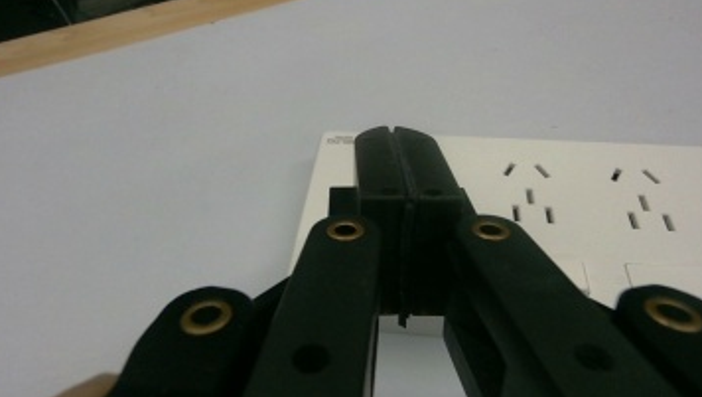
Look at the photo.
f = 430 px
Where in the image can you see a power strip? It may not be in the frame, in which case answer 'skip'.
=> 574,204
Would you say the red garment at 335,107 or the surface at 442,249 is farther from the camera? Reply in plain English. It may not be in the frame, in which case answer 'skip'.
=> skip
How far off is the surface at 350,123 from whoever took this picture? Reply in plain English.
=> The camera's distance to the surface at 350,123 comes out to 25.0cm.
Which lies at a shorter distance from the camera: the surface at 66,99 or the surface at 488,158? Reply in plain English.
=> Of the surface at 66,99 and the surface at 488,158, nearest the camera position is the surface at 488,158.
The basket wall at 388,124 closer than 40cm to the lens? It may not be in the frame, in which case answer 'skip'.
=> skip
